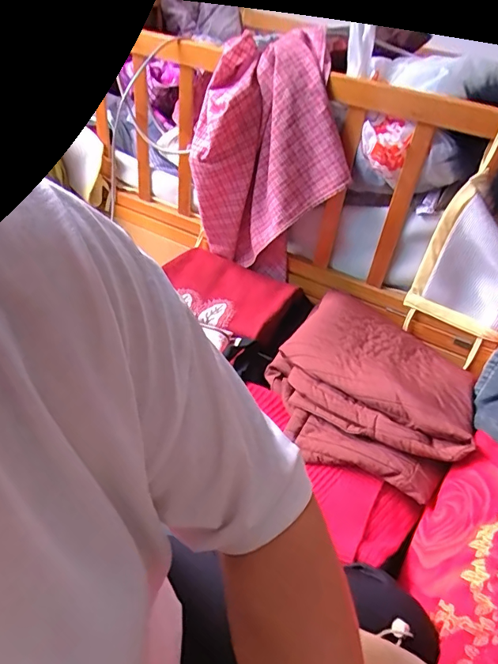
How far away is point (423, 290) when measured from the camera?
810 millimetres

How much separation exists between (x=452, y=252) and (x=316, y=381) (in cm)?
30.0

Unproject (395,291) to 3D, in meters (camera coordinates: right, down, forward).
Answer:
(0.262, -0.073, 0.832)

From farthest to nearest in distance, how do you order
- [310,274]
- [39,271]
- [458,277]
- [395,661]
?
[310,274]
[458,277]
[395,661]
[39,271]

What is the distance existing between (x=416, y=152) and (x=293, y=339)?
0.323 metres

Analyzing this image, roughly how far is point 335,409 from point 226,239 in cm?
40.7

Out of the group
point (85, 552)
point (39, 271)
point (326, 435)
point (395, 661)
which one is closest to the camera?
point (39, 271)

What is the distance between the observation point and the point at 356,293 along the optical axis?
2.841 feet

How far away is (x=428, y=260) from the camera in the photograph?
759 millimetres

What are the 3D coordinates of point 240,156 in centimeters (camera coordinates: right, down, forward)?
(-1.3, -28.0, 74.5)

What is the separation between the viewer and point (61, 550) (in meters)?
0.203

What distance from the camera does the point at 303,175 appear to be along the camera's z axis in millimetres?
740

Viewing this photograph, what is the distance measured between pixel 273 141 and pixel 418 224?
266 millimetres

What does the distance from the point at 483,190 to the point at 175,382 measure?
58.2cm

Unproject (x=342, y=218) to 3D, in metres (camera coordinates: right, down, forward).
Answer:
(0.165, -0.199, 0.818)

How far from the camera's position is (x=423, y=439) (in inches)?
24.27

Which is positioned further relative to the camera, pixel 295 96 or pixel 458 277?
pixel 458 277

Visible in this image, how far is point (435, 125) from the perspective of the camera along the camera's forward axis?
60.8 centimetres

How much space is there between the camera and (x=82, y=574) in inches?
8.35

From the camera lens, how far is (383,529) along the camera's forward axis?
608mm

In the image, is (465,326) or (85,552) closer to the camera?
(85,552)

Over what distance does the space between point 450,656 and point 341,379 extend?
330mm

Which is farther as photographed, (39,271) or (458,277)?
(458,277)
